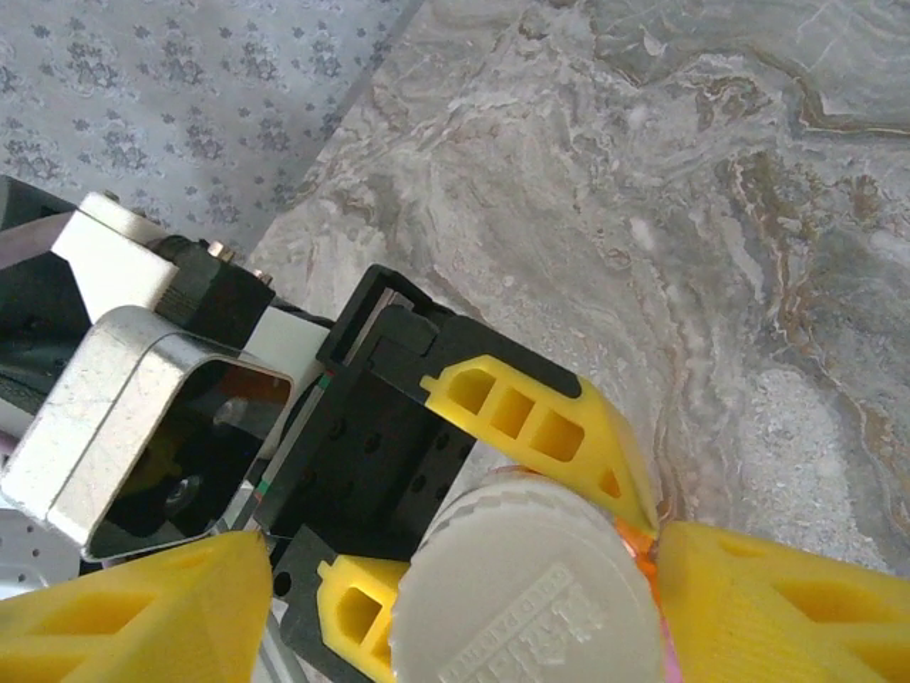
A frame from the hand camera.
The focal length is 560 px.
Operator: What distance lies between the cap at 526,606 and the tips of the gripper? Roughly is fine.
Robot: 16 millimeters
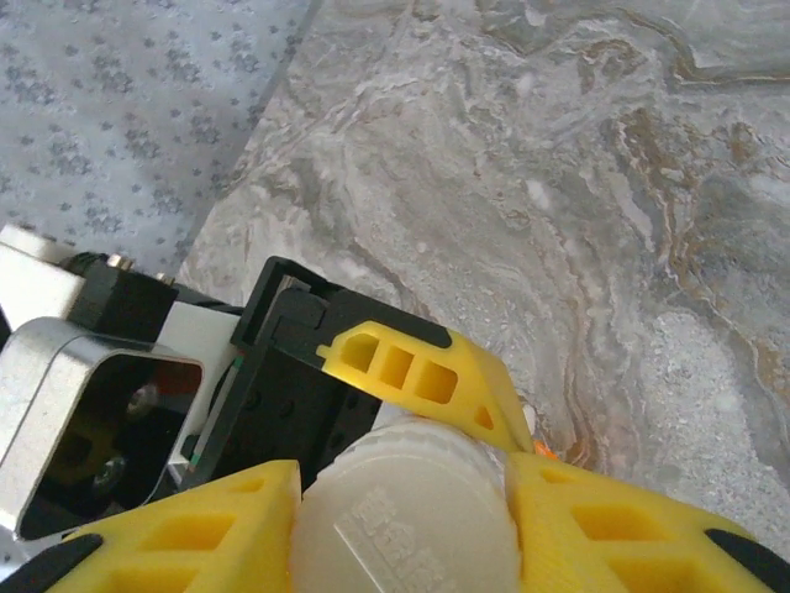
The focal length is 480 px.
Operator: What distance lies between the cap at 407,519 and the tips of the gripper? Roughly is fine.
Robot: 12 millimeters
